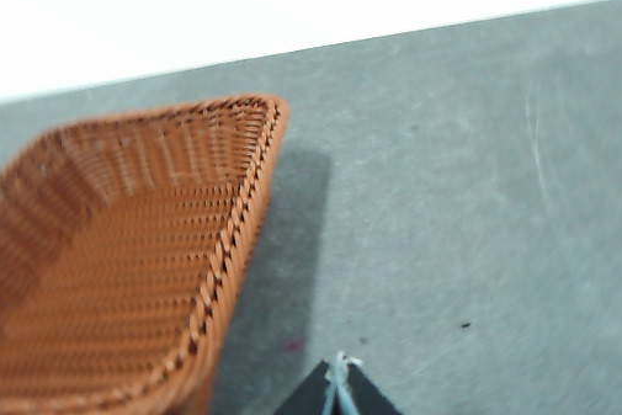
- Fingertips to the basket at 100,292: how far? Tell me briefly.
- 0.250 m from the fingertips.
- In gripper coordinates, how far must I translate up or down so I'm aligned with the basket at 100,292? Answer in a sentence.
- You'd move 0.065 m down.
